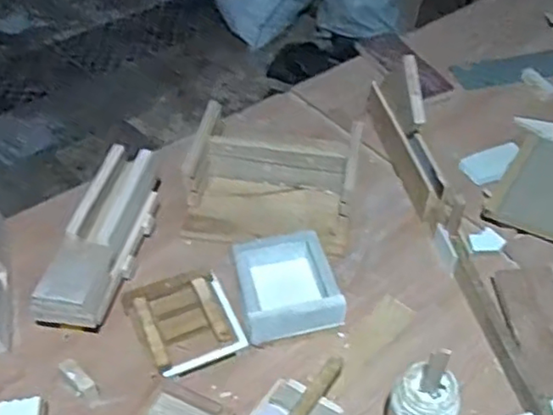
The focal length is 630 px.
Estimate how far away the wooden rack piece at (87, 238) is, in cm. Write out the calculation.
Edge pixels: (149, 150), (60, 326)
Real size: about 28.4 cm
Size in the image = sqrt((149 - 60)^2 + (326 - 150)^2) = 197 px
Depth = focal length * real size / size in the image = 630 * 28.4 / 197 = 90.8 cm
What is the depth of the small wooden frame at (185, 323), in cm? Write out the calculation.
Edge pixels: (161, 279), (200, 368)
Real size: about 13.2 cm
Size in the image = sqrt((200 - 161)^2 + (368 - 279)^2) = 97 px
Depth = focal length * real size / size in the image = 630 * 13.2 / 97 = 85.7 cm
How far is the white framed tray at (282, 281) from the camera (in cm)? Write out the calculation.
Edge pixels: (244, 322), (345, 299)
Real size: about 14.9 cm
Size in the image = sqrt((345 - 244)^2 + (322 - 299)^2) = 104 px
Depth = focal length * real size / size in the image = 630 * 14.9 / 104 = 90.3 cm
